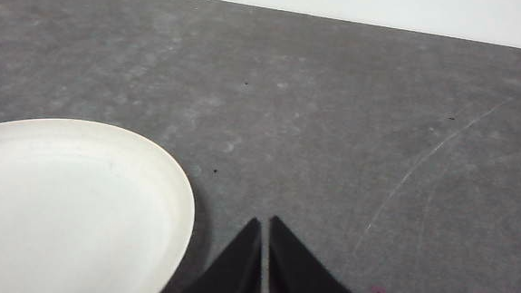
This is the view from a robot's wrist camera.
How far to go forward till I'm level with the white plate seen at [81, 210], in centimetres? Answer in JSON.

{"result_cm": 13.2}

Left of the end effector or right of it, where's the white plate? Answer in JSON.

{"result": "left"}

